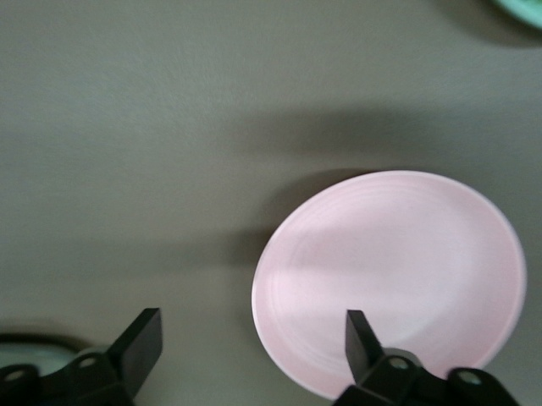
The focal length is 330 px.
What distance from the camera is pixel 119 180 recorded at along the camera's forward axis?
9.54 inches

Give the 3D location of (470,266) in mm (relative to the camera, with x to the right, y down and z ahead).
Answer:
(154, 47, 255)

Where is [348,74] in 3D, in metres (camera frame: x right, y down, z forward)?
(0.051, -0.090, 0.224)

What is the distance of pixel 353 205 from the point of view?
244mm

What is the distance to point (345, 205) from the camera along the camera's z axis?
0.243m

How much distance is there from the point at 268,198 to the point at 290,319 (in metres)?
0.101

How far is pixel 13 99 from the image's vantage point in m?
0.226

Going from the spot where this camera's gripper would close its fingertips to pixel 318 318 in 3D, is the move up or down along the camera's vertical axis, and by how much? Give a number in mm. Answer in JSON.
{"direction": "down", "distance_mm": 30}

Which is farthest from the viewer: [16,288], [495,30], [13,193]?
[16,288]

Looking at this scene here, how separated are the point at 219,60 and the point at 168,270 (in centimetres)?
16.3

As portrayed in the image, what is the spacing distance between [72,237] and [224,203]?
12.3 cm

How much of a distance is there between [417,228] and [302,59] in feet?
0.493

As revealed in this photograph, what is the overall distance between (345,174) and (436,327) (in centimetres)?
15.3

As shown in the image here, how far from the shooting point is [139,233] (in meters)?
0.254

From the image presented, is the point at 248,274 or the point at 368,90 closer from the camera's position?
the point at 368,90

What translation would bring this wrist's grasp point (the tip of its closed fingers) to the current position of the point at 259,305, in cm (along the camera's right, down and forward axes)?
(0.0, 1.3, 8.5)

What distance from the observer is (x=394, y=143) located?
0.777 ft

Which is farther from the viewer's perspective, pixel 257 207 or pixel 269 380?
pixel 269 380

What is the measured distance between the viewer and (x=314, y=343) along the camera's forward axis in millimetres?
273

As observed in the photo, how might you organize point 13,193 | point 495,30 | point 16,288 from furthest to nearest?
point 16,288 > point 13,193 > point 495,30

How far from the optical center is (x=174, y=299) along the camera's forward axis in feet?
0.883

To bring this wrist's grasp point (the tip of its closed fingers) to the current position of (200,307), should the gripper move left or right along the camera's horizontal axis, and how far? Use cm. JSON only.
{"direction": "left", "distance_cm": 5.0}

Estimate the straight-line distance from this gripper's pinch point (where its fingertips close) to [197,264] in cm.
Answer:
11.0

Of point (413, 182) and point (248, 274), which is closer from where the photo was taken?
point (413, 182)

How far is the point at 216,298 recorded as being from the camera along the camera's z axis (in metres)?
0.269

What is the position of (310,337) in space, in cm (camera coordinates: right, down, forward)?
(3.1, 10.9, 27.2)

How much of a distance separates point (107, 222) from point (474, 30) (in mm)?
293
